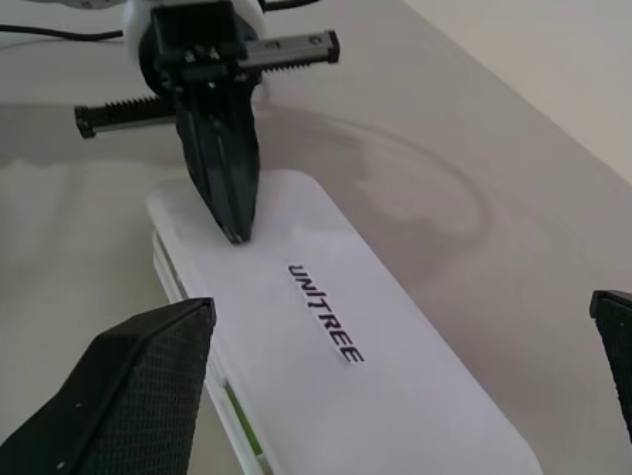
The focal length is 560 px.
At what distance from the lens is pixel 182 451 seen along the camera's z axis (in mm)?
85

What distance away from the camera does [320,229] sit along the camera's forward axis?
0.812 feet

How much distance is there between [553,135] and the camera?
38.5 centimetres

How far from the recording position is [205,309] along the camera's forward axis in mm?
100

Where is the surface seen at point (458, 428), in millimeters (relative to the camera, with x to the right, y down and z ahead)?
(47, 63, 178)

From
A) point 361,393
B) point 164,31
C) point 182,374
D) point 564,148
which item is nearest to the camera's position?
point 182,374

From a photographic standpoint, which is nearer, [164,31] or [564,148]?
[164,31]

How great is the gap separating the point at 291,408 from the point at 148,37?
0.569 feet

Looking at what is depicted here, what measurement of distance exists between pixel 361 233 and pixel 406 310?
88 millimetres

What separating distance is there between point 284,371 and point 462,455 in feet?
0.21

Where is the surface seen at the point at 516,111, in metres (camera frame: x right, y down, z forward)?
(0.148, -0.093, 0.407)

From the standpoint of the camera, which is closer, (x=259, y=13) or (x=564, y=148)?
(x=259, y=13)

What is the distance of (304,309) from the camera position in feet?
0.70

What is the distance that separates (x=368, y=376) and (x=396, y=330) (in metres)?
0.02

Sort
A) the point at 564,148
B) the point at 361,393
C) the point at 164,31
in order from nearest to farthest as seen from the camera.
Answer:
the point at 361,393 → the point at 164,31 → the point at 564,148

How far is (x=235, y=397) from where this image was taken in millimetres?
184

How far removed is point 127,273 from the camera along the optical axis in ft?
0.90

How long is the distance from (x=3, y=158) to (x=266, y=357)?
0.23 metres

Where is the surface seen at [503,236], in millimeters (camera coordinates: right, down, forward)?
(102, 0, 299)

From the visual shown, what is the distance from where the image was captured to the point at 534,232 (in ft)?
1.00

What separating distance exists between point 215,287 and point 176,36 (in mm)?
109

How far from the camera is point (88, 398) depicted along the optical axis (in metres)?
0.07
